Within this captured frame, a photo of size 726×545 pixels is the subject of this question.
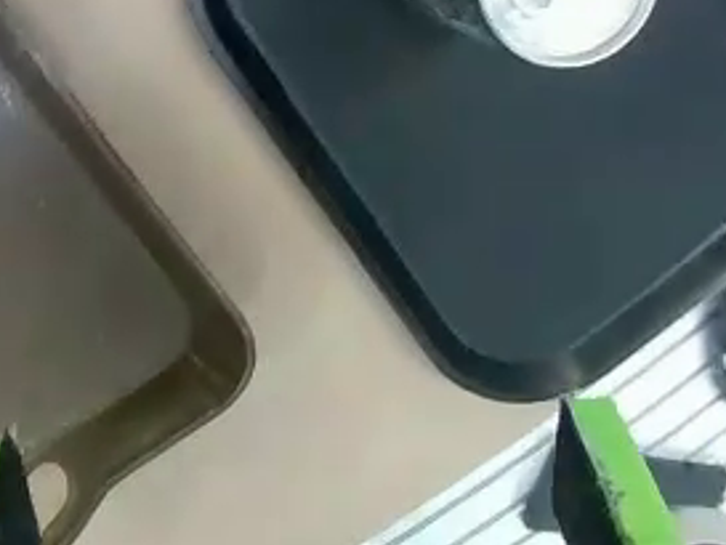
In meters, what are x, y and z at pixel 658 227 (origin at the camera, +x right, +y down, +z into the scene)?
(0.128, -0.017, 0.405)

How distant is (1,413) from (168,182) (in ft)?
0.390

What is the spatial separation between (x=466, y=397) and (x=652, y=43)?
0.547 ft

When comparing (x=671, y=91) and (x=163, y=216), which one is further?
(x=671, y=91)

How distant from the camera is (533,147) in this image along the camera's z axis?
37.7cm

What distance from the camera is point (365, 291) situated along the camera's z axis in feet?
1.265

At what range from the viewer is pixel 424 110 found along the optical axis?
0.362 m

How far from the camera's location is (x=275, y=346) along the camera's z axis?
0.385 m

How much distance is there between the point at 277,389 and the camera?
1.285ft

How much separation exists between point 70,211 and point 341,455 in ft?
0.509

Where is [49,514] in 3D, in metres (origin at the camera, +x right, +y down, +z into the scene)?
(-0.125, 0.102, 0.374)

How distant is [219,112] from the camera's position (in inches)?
13.71

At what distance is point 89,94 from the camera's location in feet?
1.101

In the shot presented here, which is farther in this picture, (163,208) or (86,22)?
(163,208)

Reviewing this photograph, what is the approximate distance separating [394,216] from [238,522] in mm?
152

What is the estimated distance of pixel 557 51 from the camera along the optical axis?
0.243 meters

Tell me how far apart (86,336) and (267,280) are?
74 mm

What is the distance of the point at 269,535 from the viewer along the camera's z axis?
0.418 metres

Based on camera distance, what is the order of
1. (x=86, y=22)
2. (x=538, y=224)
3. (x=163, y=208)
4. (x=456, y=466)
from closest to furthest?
(x=86, y=22) < (x=163, y=208) < (x=538, y=224) < (x=456, y=466)

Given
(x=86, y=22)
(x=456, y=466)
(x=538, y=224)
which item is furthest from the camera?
(x=456, y=466)

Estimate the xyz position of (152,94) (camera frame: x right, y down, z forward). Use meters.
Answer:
(-0.076, -0.064, 0.340)

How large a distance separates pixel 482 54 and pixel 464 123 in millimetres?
28
